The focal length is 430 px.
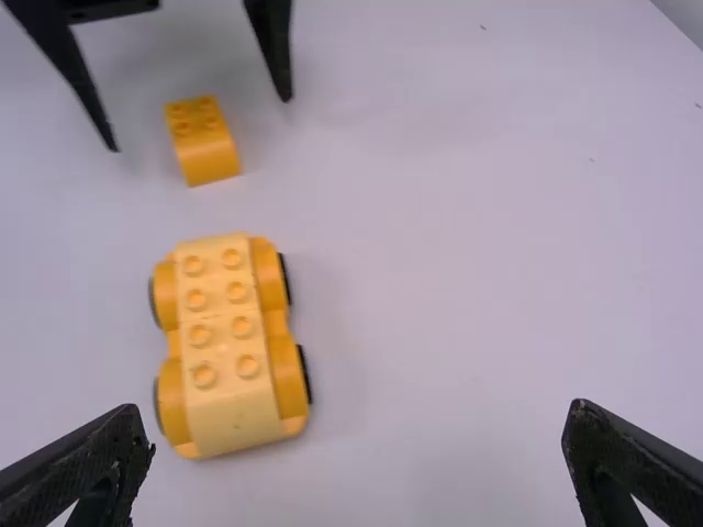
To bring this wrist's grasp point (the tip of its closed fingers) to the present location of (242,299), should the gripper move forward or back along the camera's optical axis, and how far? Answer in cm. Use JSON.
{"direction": "forward", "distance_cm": 8.0}

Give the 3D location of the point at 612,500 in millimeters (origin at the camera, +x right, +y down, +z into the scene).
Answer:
(49, 44, 81)

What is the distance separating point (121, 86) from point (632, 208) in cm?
34.6

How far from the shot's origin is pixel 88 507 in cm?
8.1

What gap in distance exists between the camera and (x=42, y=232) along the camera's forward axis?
22.9cm

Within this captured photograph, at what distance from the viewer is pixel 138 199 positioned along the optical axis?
0.244 m

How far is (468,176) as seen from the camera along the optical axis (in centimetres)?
27.2

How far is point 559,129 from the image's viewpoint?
302mm

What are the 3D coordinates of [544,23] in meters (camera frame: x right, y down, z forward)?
(0.165, -0.211, 0.368)

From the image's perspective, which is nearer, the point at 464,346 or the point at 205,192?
the point at 464,346

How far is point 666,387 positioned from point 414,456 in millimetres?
134

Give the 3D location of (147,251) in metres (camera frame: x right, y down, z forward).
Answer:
(-0.109, -0.009, 0.228)

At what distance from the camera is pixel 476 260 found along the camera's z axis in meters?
0.241

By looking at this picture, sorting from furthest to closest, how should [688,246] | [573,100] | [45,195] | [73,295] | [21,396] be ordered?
1. [573,100]
2. [688,246]
3. [45,195]
4. [73,295]
5. [21,396]

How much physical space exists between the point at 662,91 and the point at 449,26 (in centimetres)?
17.6

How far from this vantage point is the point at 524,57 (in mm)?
341

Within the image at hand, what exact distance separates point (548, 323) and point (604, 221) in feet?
0.286

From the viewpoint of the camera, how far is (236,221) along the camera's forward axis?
24.2cm

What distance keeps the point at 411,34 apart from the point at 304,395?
0.299 metres

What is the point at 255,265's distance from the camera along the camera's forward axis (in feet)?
0.624

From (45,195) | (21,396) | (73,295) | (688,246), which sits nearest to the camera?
(21,396)

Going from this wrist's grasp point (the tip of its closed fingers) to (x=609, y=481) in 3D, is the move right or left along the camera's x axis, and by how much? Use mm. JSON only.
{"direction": "right", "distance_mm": 48}

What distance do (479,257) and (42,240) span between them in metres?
0.237

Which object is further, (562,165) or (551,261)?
(562,165)

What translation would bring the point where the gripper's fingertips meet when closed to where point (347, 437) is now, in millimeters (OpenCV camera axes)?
(-3, 40, 95)

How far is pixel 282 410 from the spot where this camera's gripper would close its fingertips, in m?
0.085

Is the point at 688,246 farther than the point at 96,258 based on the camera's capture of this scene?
Yes
